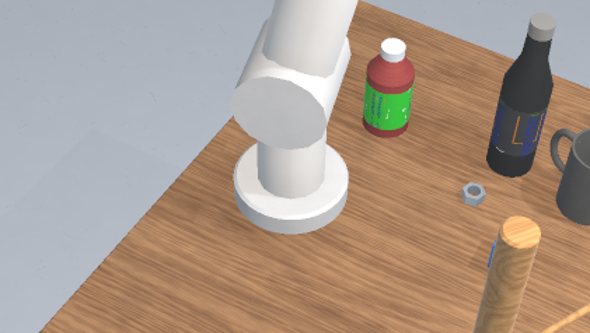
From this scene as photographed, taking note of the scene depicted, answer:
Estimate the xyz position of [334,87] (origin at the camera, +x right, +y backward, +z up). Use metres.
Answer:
(0.042, -1.126, 0.085)

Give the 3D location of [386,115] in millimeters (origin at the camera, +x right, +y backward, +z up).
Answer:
(116, -1329, 65)

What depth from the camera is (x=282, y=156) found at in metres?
1.190

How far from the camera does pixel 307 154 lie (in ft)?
3.907

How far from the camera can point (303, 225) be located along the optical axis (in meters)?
1.237

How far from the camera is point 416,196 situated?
1293mm

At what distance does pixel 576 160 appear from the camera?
1.209 meters

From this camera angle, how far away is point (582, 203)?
4.065ft

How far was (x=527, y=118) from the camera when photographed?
123.7 centimetres

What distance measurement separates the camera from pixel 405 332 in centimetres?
115.8

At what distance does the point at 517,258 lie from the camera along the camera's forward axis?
2.120 ft
